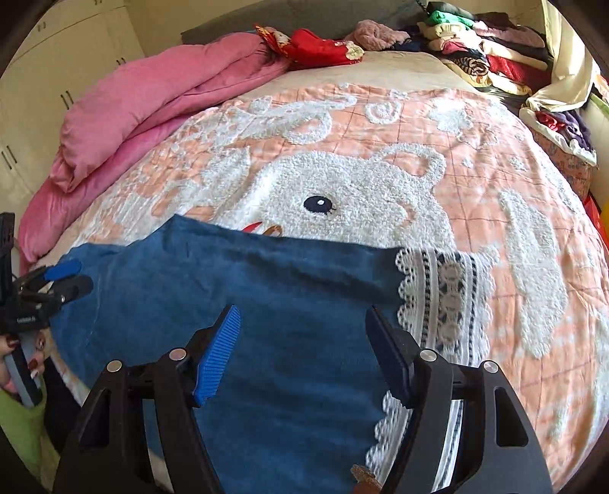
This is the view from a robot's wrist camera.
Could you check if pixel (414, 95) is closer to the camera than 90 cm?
Yes.
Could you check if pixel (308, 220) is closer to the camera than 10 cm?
No.
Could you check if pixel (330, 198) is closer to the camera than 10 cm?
No.
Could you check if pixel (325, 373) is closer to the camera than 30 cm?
Yes.
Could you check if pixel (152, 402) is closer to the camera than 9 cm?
No.
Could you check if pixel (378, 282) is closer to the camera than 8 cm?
No.
